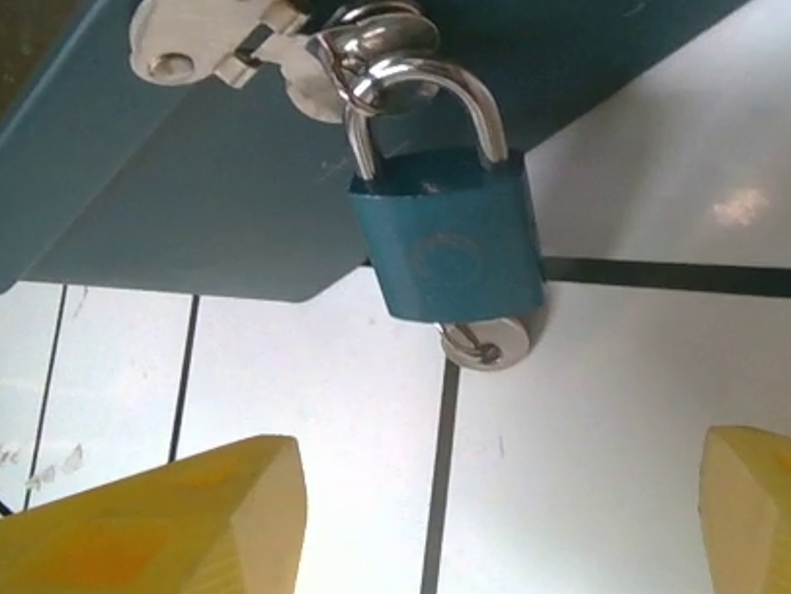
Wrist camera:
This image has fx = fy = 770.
[request] what sideways move puts the gripper in line with the shiny clasp seen at (235,34)? A rough figure will do. Reply in plain English.
[reply] Close to 30mm to the left.
